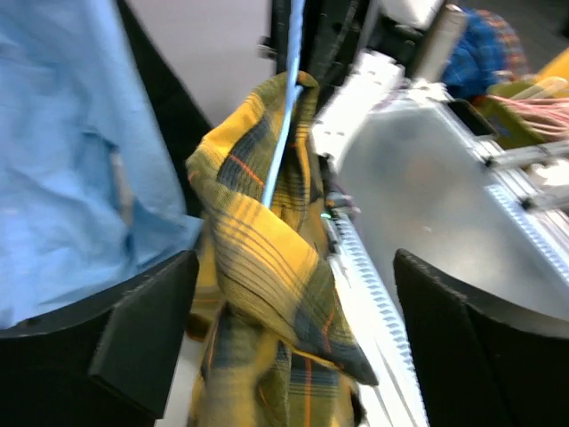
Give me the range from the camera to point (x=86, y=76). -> 42.6 cm.
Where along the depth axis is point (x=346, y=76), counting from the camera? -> 27.1 cm.
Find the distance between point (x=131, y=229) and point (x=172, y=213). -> 8.5 cm.
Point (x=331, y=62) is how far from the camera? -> 23.2 cm.
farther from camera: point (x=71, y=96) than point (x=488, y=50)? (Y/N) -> N.
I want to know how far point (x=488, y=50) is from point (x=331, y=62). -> 202.7 cm.
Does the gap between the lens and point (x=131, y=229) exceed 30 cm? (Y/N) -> Y.
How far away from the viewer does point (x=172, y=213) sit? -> 48.6 cm.
